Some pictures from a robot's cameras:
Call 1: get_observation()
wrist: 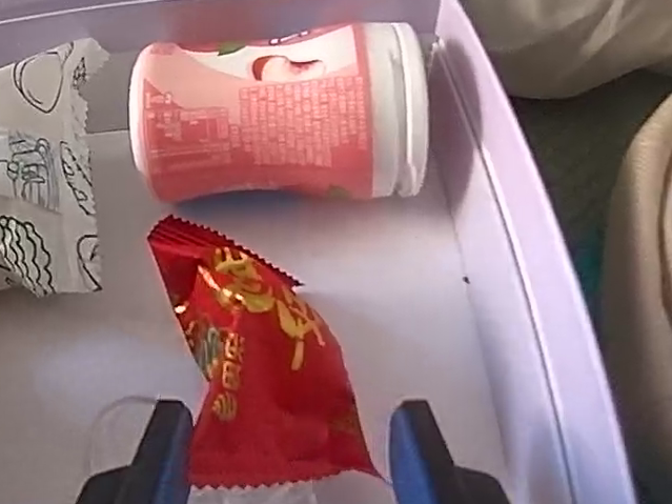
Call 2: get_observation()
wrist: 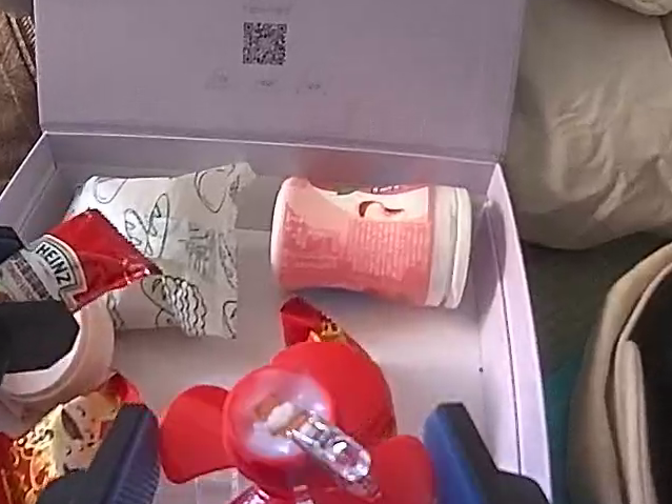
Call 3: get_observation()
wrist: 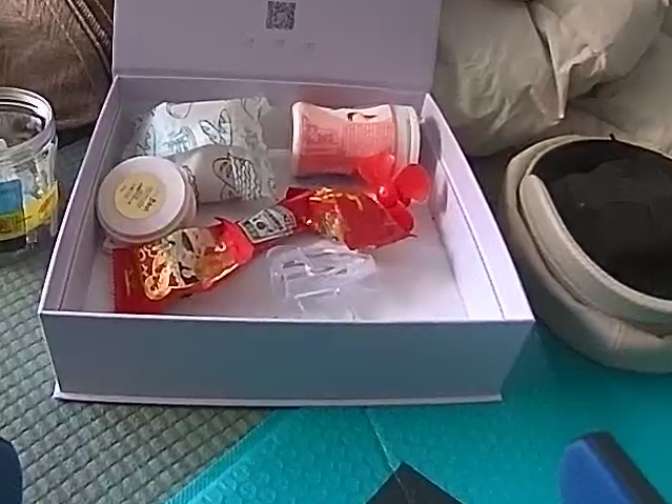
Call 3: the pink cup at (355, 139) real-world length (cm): 8.4
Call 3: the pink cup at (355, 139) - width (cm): 4.2
